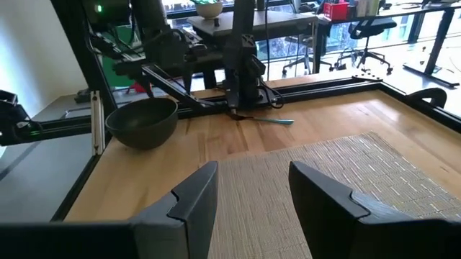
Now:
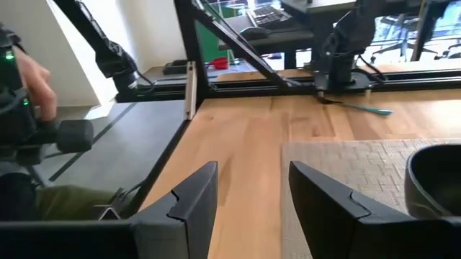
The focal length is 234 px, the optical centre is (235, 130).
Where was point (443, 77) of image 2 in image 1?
[327, 87]
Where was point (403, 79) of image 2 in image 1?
[300, 91]
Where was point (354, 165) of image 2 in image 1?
[265, 176]
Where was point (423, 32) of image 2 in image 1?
[317, 48]
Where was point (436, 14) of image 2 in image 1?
[324, 34]
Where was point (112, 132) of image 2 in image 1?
[11, 178]
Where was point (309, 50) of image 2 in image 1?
[223, 69]
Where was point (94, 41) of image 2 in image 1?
out of view
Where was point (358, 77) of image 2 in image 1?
[263, 92]
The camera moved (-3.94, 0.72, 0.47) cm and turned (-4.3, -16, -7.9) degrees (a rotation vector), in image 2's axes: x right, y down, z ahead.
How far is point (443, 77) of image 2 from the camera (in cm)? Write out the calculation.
Same point in image 1: (327, 87)
Lens distortion: small
Without the rotation = (327, 87) rotated by (4.3, 16, 7.9) degrees = (425, 80)
Disparity in x = 425 - 443 = -18 px
Pixels from centre = 425 - 235 = 190 px
Depth = (focal length * move right - pixels from centre * move ahead) / disparity = (234 * (-3.94) - 190 * 0.47) / (-18) = (-921.96 - 89.3) / (-18) = -1011.26 / (-18) = 56.2 cm
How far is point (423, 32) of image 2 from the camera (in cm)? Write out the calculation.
Same point in image 1: (317, 48)
Lens distortion: small
Without the rotation = (317, 48) rotated by (4.3, 16, 7.9) degrees = (420, 32)
Disparity in x = 420 - 423 = -3 px, too small to triangulate
Estimated depth: about 213.2 cm
